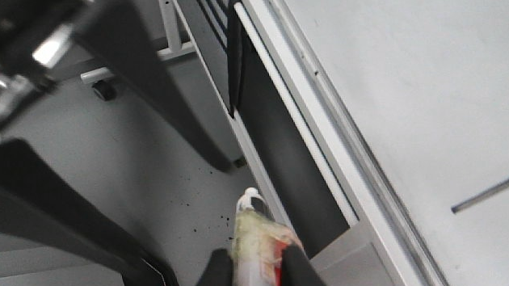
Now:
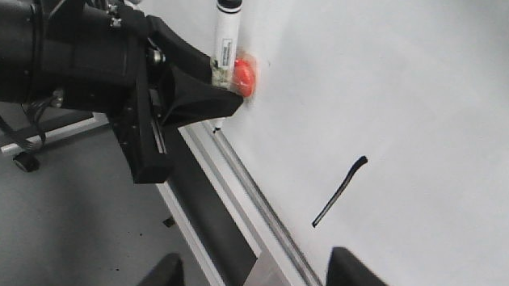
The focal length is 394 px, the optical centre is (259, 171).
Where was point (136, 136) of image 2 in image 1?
moved
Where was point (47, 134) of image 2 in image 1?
hidden
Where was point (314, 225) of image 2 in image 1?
[455, 211]
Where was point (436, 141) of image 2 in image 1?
out of view
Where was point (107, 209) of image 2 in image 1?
[178, 144]
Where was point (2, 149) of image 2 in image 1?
[82, 76]
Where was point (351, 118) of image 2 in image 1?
out of view
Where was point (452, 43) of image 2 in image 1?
out of view
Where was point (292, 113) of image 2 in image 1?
[459, 55]
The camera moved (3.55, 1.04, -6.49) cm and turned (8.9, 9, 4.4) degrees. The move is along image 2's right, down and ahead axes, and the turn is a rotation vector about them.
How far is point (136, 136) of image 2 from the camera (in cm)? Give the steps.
Same point in image 1: it moved, so can't triangulate
Depth by eye ~ 22.1 cm
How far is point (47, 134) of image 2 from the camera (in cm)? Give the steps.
Same point in image 1: hidden, so can't triangulate
Depth by eye ~ 125.2 cm
